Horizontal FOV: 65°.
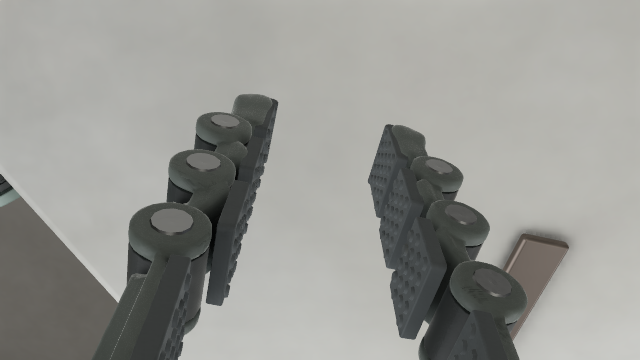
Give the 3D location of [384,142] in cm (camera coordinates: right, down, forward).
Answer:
(2.0, -1.2, 15.8)

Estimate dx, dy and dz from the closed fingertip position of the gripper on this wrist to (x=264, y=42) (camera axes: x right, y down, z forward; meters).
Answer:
(-0.034, -0.078, 0.146)

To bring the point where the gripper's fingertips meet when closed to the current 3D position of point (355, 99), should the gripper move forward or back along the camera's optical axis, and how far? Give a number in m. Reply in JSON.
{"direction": "forward", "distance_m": 0.162}

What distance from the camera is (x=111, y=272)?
1.259 feet

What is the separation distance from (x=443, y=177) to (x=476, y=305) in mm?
48

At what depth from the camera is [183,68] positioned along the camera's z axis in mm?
304

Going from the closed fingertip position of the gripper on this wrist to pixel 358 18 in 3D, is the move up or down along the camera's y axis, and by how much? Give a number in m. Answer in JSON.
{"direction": "up", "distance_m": 0.090}

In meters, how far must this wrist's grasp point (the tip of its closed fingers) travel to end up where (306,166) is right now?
0.187

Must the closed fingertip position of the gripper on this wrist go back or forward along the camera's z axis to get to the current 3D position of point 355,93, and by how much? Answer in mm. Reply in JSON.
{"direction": "forward", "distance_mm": 160}

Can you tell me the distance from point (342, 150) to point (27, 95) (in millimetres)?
202

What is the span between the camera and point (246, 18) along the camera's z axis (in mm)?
289

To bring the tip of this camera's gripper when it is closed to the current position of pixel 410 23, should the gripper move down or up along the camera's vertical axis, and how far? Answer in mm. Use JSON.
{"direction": "up", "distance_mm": 87}

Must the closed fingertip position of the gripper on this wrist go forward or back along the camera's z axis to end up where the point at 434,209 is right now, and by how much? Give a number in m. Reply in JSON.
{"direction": "back", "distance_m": 0.031}

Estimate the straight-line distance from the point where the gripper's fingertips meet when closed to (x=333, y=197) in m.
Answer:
0.199

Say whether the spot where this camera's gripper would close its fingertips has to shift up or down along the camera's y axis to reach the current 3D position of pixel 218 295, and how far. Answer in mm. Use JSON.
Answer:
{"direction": "down", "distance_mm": 28}

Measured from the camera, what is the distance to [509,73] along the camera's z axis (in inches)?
11.90

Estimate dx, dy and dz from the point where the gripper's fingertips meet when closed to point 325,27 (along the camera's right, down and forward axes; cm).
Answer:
(0.2, -8.6, 14.1)

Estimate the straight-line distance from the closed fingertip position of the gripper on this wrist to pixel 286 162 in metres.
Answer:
0.187

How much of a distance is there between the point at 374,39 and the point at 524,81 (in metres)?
0.096

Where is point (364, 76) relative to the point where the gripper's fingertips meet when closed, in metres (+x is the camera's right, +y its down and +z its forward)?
(0.026, -0.060, 0.155)
